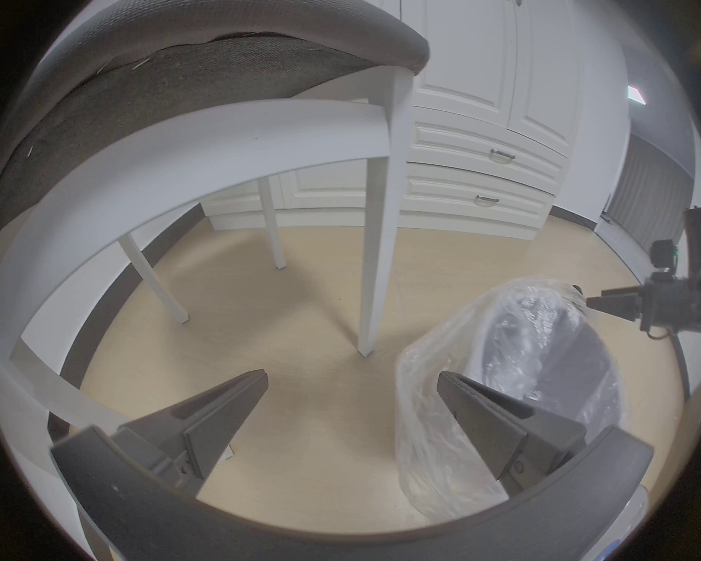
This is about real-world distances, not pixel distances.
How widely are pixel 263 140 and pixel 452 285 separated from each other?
564 mm

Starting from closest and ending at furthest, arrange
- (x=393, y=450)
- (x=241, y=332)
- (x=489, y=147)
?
(x=393, y=450) < (x=241, y=332) < (x=489, y=147)

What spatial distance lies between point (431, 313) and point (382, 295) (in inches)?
10.07

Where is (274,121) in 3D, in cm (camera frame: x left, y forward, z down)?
(3.6, 6.9, -7.6)

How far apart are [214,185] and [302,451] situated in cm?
36.6

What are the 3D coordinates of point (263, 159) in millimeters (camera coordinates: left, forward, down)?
(42, 76, -58)

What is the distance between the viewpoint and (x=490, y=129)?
0.43 m

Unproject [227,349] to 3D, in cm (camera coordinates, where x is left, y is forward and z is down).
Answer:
(27.8, 36.8, 15.4)

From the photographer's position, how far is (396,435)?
0.26 m

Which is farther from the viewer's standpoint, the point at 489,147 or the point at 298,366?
the point at 489,147

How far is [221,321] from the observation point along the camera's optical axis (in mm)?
422

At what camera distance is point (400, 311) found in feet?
1.49

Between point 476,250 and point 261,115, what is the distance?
79.1 cm

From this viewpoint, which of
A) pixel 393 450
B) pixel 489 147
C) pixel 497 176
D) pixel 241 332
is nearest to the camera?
pixel 393 450

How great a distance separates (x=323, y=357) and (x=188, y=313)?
1.361ft

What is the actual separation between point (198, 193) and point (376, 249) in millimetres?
158

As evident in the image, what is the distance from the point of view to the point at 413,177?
596 mm

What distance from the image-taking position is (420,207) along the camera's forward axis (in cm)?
67.5

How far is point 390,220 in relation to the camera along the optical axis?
173mm

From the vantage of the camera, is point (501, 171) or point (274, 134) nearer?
point (274, 134)

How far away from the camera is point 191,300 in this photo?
1.533 feet

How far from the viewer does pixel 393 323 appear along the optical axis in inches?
16.83

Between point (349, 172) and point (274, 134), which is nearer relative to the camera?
point (274, 134)
